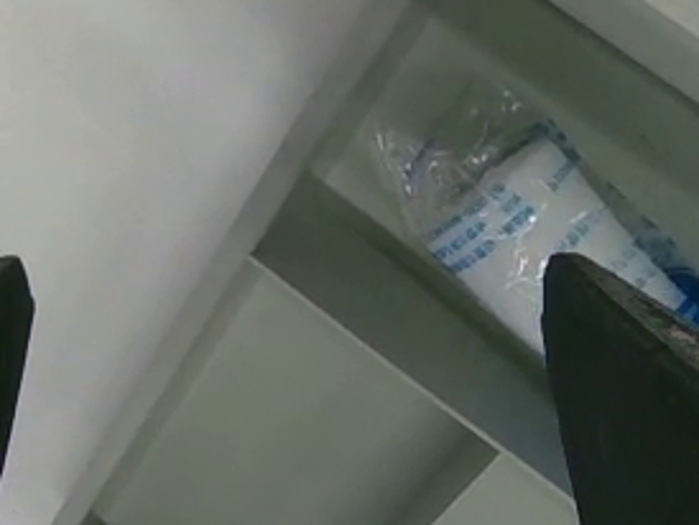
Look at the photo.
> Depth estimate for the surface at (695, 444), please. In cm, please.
9.6 centimeters
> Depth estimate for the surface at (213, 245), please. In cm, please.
25.5 centimeters
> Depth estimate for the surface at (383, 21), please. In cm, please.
17.7 centimeters
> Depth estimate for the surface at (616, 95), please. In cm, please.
20.1 centimeters
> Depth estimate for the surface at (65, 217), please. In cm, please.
26.8 centimeters
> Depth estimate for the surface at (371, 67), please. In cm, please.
18.5 centimeters
